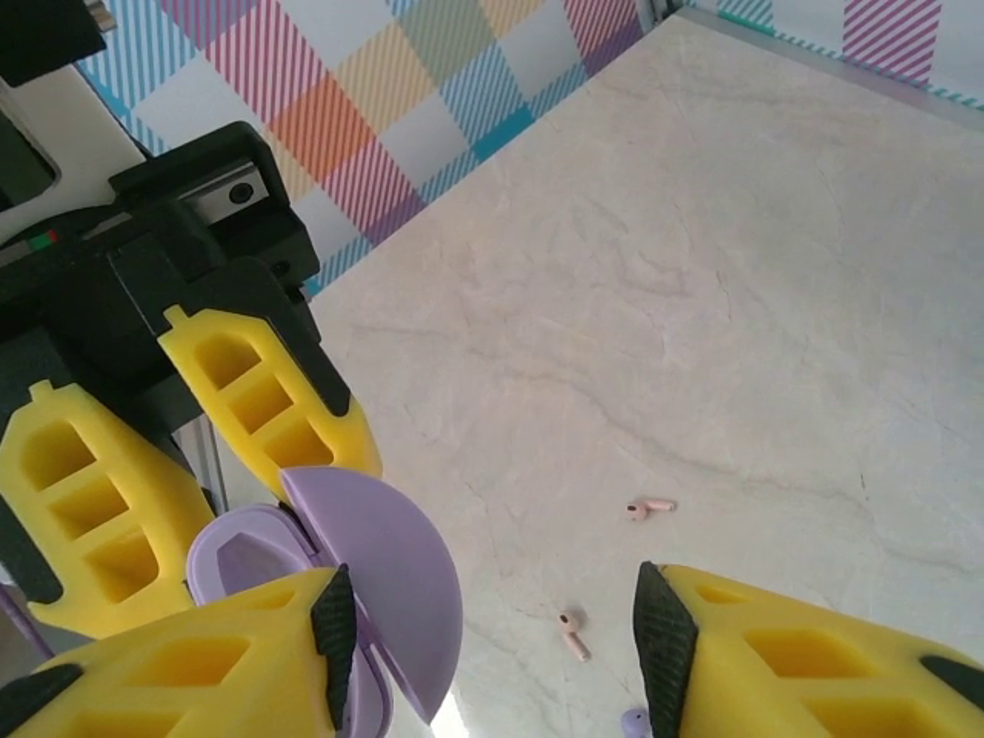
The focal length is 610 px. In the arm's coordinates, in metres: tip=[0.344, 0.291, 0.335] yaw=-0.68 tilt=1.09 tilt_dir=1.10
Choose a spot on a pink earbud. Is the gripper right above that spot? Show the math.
Pink earbud: pixel (569, 623)
Going straight down, the gripper lands at: (715, 725)
Gap right in the picture ≈ -0.078 m
Gap up in the picture ≈ 0.060 m
Picture right, in the arm's axes = (cos(yaw), sin(yaw)) = (cos(-0.68), sin(-0.68)) = (0.778, -0.629)
Picture up, in the arm's axes = (-sin(yaw), cos(yaw)) = (0.629, 0.778)
Move = gap right × picture right + gap up × picture up = -0.078 × (0.778, -0.629) + 0.060 × (0.629, 0.778) = (-0.023, 0.096) m
Target = tip + move = (0.344, 0.291) + (-0.023, 0.096) = (0.321, 0.387) m
Length of the move = √((-0.023)² + 0.096²) = 0.099 m
Lined up (within 0.02 m)? 0.099 ≥ 0.02, so no
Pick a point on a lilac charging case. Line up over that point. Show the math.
Lilac charging case: pixel (349, 518)
Going straight down, the gripper lands at: (715, 725)
Gap right in the picture ≈ -0.023 m
Gap up in the picture ≈ 0.014 m
Picture right, in the arm's axes = (cos(yaw), sin(yaw)) = (cos(-0.68), sin(-0.68)) = (0.778, -0.629)
Picture up, in the arm's axes = (-sin(yaw), cos(yaw)) = (0.629, 0.778)
Move = gap right × picture right + gap up × picture up = -0.023 × (0.778, -0.629) + 0.014 × (0.629, 0.778) = (-0.009, 0.025) m
Target = tip + move = (0.344, 0.291) + (-0.009, 0.025) = (0.335, 0.316) m
Length of the move = √((-0.009)² + 0.025²) = 0.027 m
Lined up already (within 0.02 m)? 0.027 ≥ 0.02, so no
